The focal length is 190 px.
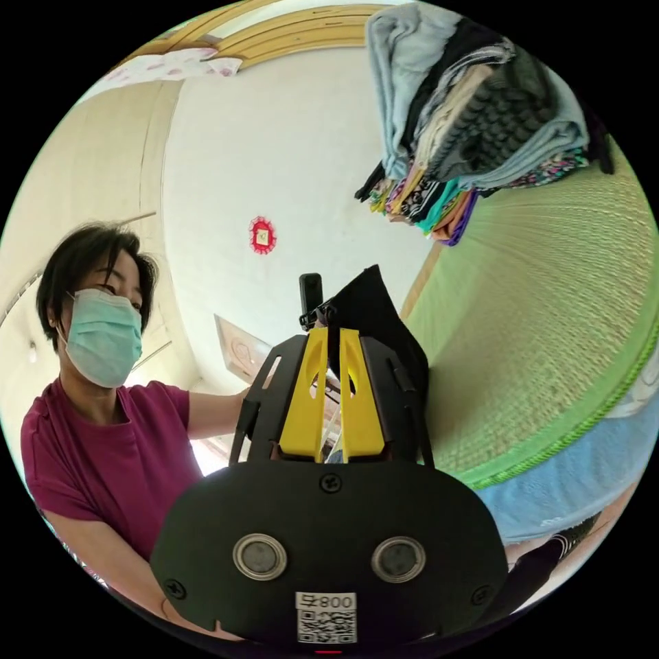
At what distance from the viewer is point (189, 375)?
3553 mm

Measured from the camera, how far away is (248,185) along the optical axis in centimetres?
106.4

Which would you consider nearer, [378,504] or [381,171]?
[378,504]

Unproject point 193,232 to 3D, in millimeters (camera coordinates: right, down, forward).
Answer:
(-1412, -1052, 1484)

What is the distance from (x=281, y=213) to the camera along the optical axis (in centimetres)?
114.0

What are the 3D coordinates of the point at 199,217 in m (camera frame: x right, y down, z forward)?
(-1.262, -1.120, 1.364)

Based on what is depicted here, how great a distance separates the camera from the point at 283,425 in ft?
0.22

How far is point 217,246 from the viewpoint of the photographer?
1491mm

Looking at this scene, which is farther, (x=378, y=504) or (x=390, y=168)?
(x=390, y=168)

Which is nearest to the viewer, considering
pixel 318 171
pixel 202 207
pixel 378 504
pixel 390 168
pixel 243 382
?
pixel 378 504

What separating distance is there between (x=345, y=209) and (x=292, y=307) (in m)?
0.93

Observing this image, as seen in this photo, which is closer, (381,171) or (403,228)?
(381,171)

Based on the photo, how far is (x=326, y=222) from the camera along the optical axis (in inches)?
43.65

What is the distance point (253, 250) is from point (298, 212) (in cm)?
52.5

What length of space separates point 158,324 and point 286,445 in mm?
3765

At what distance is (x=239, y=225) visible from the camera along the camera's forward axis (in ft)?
4.24

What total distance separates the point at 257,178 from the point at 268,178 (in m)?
0.09

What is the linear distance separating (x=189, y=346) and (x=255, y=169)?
3.57 meters

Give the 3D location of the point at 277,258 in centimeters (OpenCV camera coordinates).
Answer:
(-42.6, -60.1, 138.6)

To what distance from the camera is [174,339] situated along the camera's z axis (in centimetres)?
287.2

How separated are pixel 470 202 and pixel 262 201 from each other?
127.3cm

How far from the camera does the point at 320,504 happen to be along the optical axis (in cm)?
4.0

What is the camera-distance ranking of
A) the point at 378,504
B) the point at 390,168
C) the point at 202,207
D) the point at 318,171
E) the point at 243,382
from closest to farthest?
the point at 378,504, the point at 390,168, the point at 318,171, the point at 202,207, the point at 243,382
